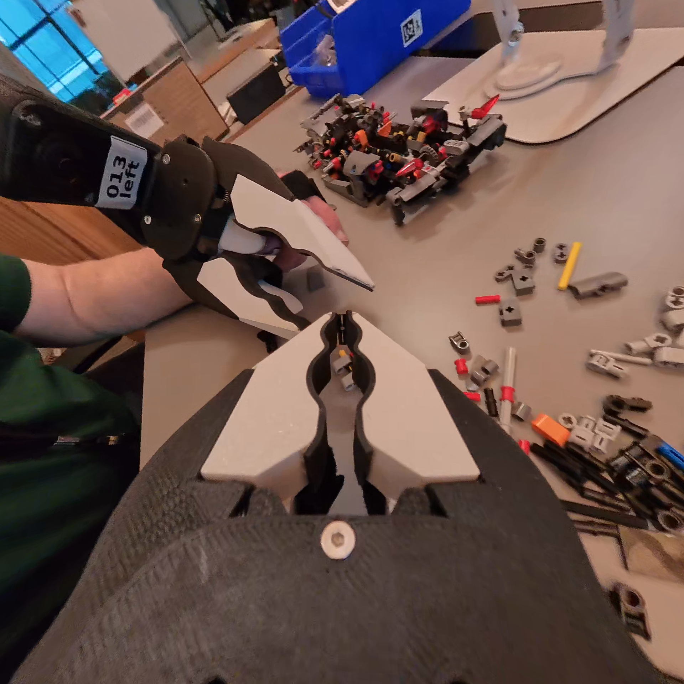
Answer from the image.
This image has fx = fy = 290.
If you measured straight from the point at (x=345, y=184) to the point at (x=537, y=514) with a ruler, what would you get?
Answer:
Approximately 0.354 metres.
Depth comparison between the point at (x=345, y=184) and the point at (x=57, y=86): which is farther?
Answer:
The more distant is the point at (x=57, y=86).
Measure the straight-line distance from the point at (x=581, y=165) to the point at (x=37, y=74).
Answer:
Estimated: 6.679 metres.
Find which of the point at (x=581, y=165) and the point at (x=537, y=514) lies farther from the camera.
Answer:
The point at (x=581, y=165) sits farther back.
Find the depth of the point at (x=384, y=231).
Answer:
Maybe 0.288 metres.
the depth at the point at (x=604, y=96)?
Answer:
Roughly 0.253 metres.
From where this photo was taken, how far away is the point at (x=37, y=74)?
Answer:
Around 3.906 metres.
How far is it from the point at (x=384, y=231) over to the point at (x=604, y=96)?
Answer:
About 0.220 metres.
